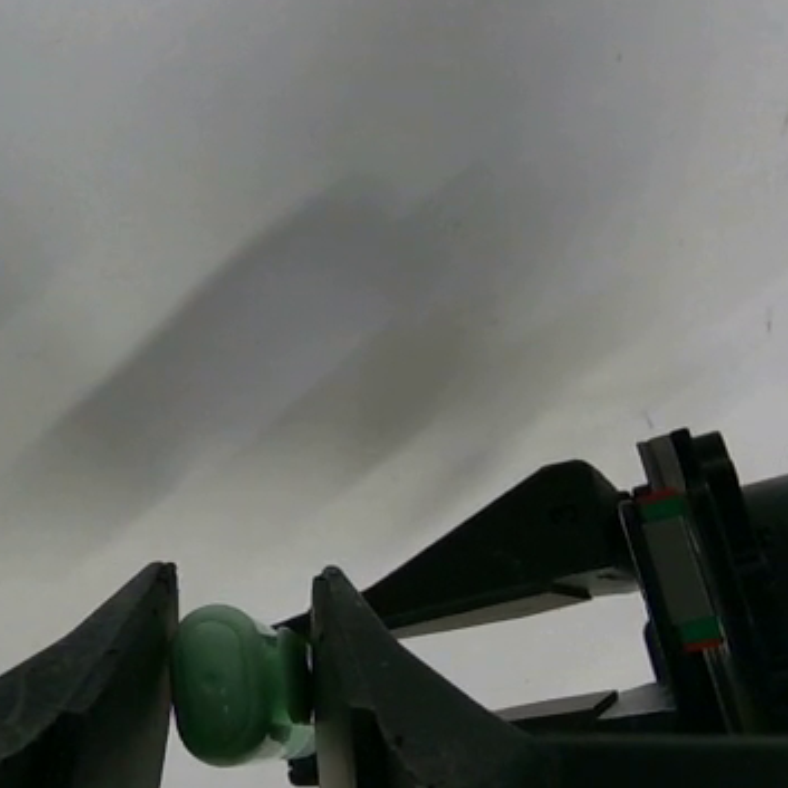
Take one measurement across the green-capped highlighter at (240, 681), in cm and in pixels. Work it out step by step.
Physical size ≈ 2.3 cm
Opposite edges: (234, 610), (247, 761)
Apparent size = sqrt((247 - 234)^2 + (761 - 610)^2) = 152 px
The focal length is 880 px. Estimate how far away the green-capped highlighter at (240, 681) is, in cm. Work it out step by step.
Distance from the camera = focal length * physical size / apparent size = 880 * 2.3 / 152 = 13.3 cm
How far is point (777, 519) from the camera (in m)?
0.177
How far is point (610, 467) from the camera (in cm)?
40.9
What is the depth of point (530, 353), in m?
0.330
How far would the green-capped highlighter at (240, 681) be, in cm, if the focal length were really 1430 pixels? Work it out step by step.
Distance from the camera = focal length * physical size / apparent size = 1430 * 2.3 / 152 = 21.6 cm
